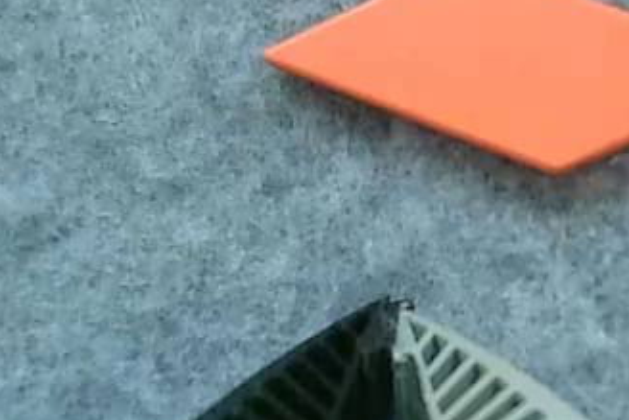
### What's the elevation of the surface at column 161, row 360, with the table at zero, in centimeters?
0.0 centimeters.

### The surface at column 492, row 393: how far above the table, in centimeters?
2.9 centimeters.

